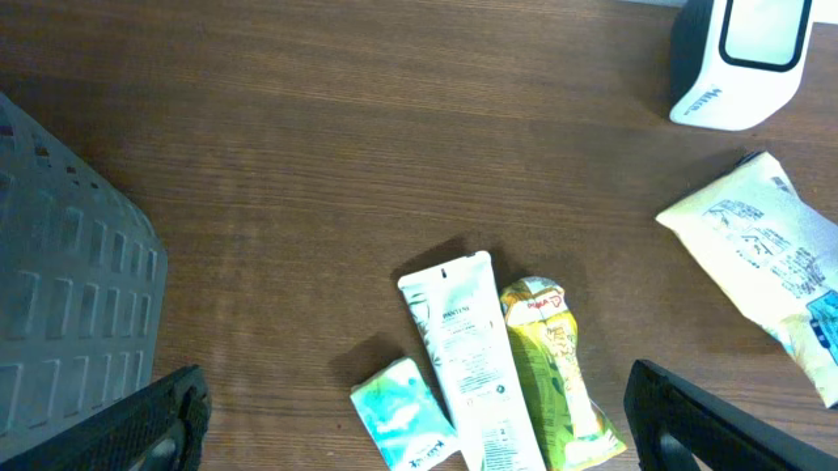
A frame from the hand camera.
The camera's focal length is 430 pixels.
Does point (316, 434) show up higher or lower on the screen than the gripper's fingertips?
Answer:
Lower.
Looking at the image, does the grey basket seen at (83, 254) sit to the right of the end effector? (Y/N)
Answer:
N.
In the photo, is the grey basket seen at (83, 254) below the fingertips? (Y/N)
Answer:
N.
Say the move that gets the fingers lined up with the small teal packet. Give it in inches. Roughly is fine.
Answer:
left: 0, then down: 7
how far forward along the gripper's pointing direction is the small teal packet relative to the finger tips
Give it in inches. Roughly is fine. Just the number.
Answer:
6
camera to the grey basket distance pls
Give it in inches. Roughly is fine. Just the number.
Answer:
8
